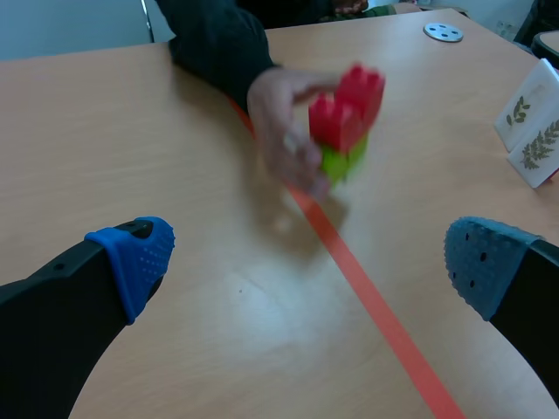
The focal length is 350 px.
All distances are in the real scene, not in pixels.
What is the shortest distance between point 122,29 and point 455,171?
919mm

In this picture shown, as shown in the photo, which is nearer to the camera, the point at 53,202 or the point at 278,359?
the point at 278,359

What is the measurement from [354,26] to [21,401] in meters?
0.649

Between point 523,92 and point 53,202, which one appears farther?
point 523,92

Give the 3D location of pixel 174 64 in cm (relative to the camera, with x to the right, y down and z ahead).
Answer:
(-14.6, -20.7, 46.2)

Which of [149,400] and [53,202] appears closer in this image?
[149,400]

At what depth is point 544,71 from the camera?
1.252 ft

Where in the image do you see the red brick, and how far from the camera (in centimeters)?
(348, 108), 26.3 centimeters

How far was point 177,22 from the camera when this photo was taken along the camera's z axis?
0.432 metres

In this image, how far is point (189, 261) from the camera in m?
0.291

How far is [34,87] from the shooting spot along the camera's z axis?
1.330ft

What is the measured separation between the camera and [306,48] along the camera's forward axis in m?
0.520

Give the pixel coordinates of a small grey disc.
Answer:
(443, 32)

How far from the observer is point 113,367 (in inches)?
9.33

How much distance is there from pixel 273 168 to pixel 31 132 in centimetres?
27.0

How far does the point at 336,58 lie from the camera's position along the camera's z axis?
511 millimetres

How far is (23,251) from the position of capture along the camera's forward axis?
28.1 cm

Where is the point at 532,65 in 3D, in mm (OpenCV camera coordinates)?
(409, -247, 556)
